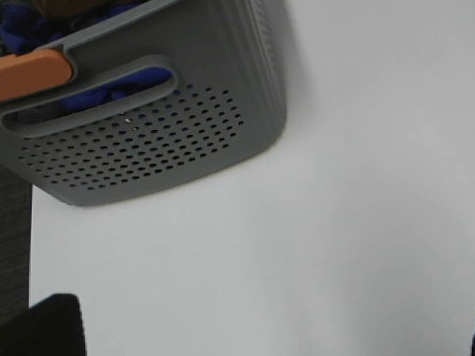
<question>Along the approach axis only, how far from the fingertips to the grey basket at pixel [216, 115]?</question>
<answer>275 millimetres</answer>
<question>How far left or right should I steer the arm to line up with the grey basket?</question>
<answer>left by 45 millimetres</answer>
